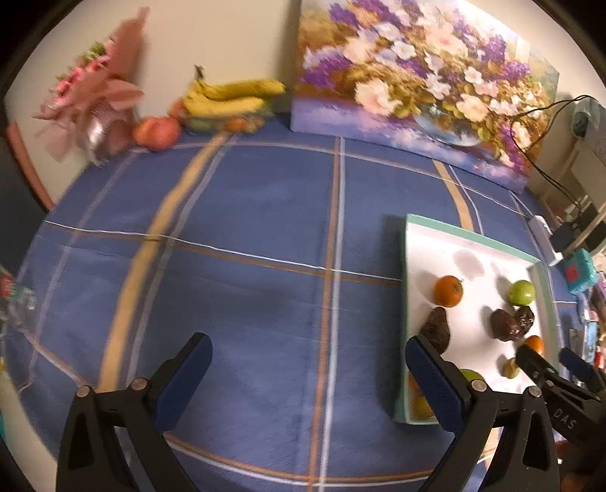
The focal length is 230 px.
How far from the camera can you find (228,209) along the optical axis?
0.903ft

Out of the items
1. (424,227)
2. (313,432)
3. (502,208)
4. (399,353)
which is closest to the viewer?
(313,432)

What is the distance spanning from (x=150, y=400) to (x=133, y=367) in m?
0.176

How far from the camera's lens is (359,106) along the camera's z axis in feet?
1.109

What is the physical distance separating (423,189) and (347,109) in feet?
0.642

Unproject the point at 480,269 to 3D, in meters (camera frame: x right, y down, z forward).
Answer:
(0.240, 0.005, 0.256)

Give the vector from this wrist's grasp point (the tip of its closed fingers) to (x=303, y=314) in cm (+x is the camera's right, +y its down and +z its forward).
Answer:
(-0.3, 1.1, 8.6)

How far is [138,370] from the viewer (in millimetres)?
169

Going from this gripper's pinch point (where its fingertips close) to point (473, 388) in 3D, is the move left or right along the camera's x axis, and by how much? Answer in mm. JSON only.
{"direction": "right", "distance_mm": 60}

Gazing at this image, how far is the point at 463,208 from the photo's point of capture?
1.010 ft

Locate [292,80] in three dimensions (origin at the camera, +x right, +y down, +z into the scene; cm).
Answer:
(-2.9, -38.2, 36.6)

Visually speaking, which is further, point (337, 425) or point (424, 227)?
point (424, 227)

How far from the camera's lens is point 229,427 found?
0.513ft

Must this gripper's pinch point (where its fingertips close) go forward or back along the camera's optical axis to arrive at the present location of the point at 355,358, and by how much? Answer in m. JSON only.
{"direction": "forward", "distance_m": 0.067}

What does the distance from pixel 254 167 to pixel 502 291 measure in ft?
1.336

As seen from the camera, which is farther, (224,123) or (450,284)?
(224,123)

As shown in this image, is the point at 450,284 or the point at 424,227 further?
the point at 424,227

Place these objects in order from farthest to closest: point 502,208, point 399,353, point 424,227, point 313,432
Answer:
point 502,208, point 424,227, point 399,353, point 313,432

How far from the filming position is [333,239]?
262 millimetres

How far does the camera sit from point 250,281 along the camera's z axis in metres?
0.230

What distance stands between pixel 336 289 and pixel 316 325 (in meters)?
0.043

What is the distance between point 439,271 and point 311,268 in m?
0.155

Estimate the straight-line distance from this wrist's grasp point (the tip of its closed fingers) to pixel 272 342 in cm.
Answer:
8.3

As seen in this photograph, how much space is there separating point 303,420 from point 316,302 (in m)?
0.113

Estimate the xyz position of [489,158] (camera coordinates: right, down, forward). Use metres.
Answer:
(0.395, -0.233, 0.347)

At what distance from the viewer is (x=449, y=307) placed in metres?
0.212

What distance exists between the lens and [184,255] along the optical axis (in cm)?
23.8
